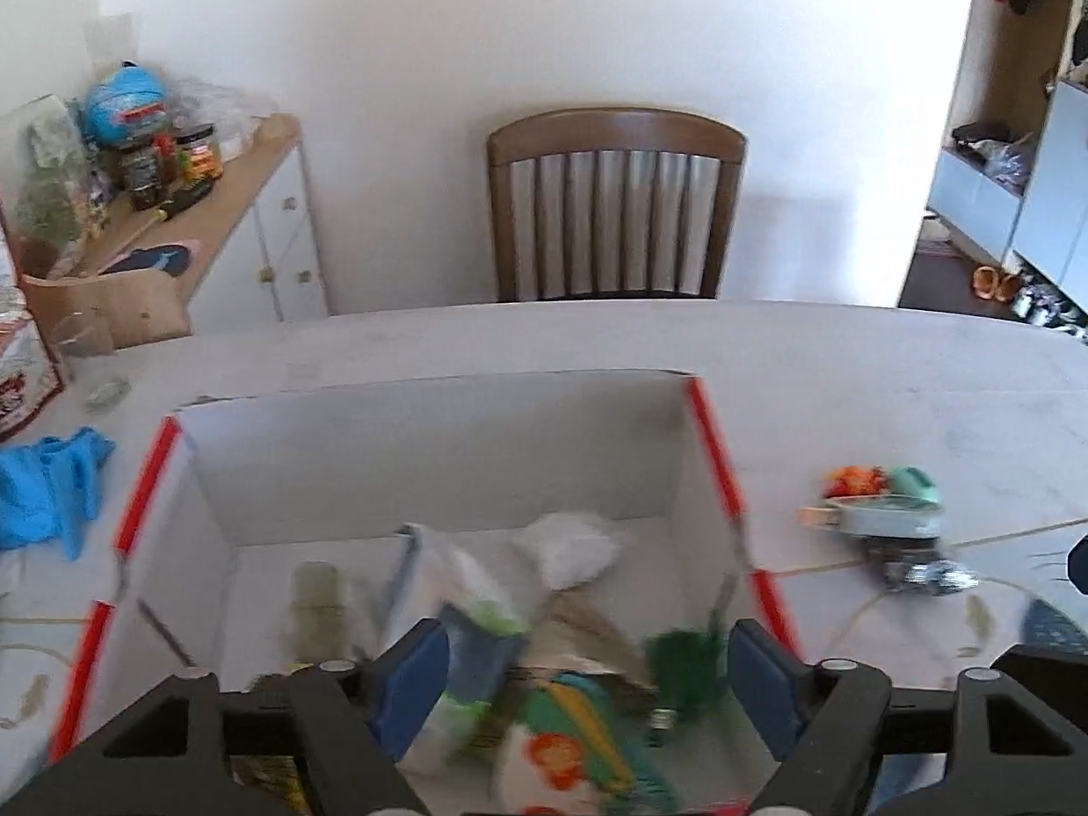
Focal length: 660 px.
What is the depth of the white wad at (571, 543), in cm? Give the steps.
True span: about 4.5 cm
Edge pixels: (553, 513), (593, 580)
Apparent span = sqrt((593 - 553)^2 + (580 - 513)^2) = 78 px
Distance from the camera = focal length * true span / apparent span = 660 * 4.5 / 78 = 38.1 cm
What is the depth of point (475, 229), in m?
1.172
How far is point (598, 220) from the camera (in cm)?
113.9
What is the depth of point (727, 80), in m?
1.033
